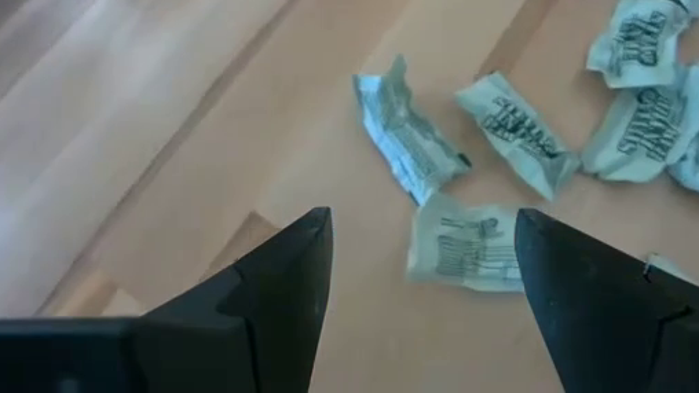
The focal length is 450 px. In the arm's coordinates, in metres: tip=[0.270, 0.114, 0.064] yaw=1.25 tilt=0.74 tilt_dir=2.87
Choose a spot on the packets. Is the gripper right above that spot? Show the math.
Packets: pixel (464, 246)
Going straight down, the gripper lands at: (421, 260)
Offset right in the image ≈ 0.016 m
Offset up in the image ≈ 0.005 m
Image right, in the arm's axes = (cos(yaw), sin(yaw)) = (cos(1.25), sin(1.25)) = (0.315, 0.949)
Image up, in the arm's axes = (-sin(yaw), cos(yaw)) = (-0.949, 0.315)
Move = offset right × image right + offset up × image up = 0.016 × (0.315, 0.949) + 0.005 × (-0.949, 0.315) = (0.000, 0.017) m
Goal = tip + move = (0.270, 0.114) + (0.000, 0.017) = (0.270, 0.131) m
Distance to move = √(0.000² + 0.017²) = 0.017 m
Lined up (within 0.02 m)? 0.017 < 0.02, so yes
